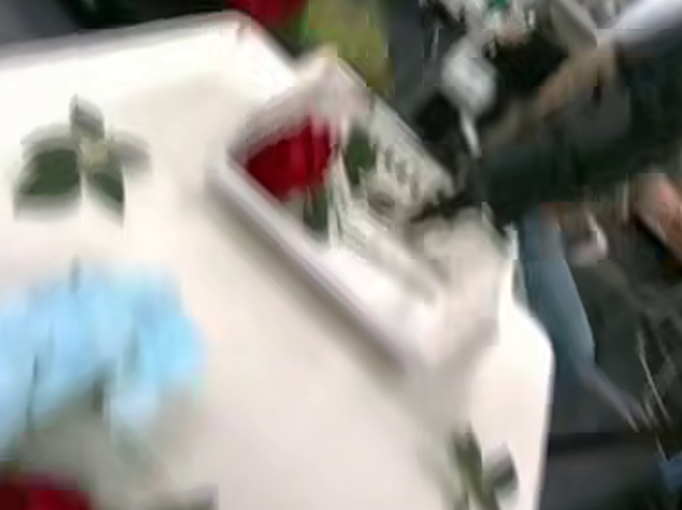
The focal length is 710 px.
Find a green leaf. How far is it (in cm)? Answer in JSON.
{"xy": [60, 172], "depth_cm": 61.5}
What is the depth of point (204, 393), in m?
0.577
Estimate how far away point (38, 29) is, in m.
2.091
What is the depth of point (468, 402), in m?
0.846
